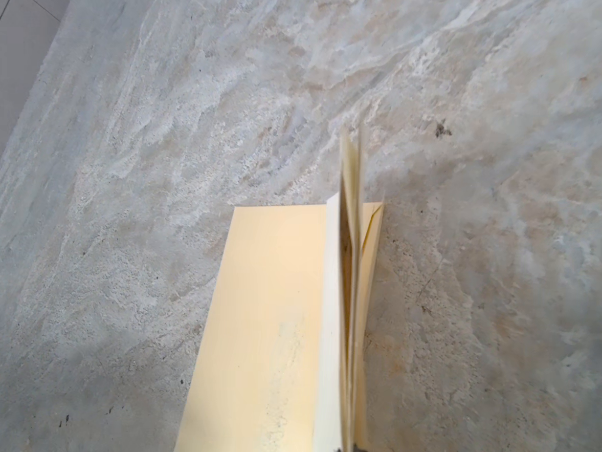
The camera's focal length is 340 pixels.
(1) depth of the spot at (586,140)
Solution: 0.142 meters.
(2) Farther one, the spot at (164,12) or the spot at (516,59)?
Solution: The spot at (164,12).
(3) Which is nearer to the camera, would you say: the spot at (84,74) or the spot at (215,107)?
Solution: The spot at (215,107).
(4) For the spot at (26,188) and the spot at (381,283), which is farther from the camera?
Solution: The spot at (26,188).
